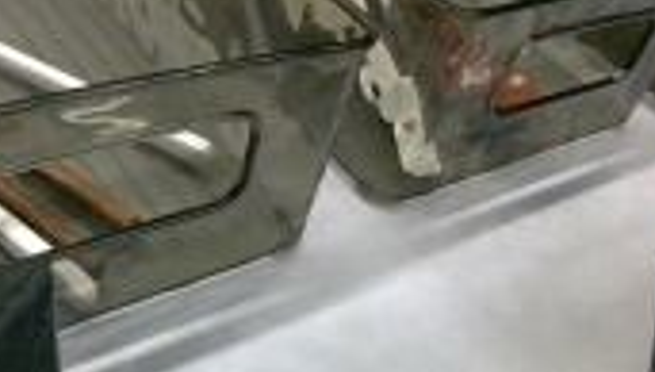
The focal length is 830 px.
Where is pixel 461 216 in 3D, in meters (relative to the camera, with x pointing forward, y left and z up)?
(0.294, -0.047, -0.011)

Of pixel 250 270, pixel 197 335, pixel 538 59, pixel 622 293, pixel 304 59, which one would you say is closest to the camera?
pixel 304 59

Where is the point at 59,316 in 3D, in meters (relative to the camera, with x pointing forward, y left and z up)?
(0.210, 0.069, -0.034)

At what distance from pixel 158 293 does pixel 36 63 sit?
0.327 ft

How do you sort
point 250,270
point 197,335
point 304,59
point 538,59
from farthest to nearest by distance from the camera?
point 538,59 → point 250,270 → point 197,335 → point 304,59

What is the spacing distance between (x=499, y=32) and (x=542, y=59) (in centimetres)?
14.4

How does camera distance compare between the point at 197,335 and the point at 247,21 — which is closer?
the point at 197,335

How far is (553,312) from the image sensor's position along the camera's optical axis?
26.9 cm

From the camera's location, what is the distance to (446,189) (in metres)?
0.303

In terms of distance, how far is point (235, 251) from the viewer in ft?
0.782

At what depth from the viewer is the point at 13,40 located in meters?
0.300

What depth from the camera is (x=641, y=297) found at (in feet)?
0.940

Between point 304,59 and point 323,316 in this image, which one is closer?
point 304,59

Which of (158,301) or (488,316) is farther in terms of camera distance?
(488,316)

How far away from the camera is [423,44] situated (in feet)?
0.814

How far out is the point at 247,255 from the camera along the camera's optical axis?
0.798 feet

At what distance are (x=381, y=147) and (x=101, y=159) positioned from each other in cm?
9.1

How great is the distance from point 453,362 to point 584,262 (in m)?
0.077

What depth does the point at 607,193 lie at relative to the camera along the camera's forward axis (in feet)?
1.077

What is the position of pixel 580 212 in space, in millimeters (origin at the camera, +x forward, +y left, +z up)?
(314, -94, -11)

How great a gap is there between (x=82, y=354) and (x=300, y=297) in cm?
6.7

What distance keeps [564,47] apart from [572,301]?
152mm

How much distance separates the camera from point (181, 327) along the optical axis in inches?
8.89
